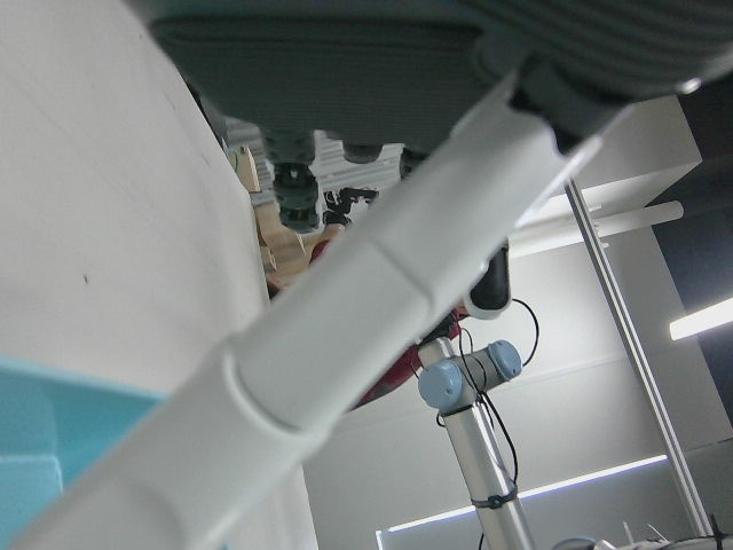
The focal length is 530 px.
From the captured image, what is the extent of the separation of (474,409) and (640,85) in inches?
34.91

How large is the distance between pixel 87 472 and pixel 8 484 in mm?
270

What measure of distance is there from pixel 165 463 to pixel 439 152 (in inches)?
2.13

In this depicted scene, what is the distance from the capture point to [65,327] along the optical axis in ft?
1.297

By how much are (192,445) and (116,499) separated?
1.1cm

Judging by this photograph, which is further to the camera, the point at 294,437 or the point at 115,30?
the point at 115,30

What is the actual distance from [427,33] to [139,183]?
608 millimetres

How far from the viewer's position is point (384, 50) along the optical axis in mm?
83

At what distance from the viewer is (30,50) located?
451 millimetres

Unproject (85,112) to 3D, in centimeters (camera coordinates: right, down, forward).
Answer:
(-28.1, -15.9, 52.5)

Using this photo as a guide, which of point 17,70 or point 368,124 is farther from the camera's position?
point 17,70

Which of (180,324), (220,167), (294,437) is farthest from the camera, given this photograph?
(220,167)

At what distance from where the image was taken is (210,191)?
3.179 feet

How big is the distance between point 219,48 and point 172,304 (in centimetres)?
58.6

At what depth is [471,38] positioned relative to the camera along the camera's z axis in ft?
0.267

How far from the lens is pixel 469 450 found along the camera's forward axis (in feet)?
2.903

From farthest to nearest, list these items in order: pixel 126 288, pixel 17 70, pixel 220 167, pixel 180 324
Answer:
pixel 220 167, pixel 180 324, pixel 126 288, pixel 17 70

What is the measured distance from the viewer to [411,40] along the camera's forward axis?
81 millimetres

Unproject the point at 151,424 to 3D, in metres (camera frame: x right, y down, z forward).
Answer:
(-0.028, 0.019, 0.068)

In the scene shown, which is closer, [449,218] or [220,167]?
[449,218]

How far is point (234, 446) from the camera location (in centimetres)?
6.3

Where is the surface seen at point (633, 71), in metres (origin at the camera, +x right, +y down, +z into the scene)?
(0.033, -0.025, 0.066)

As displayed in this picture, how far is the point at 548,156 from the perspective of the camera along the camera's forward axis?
74 millimetres
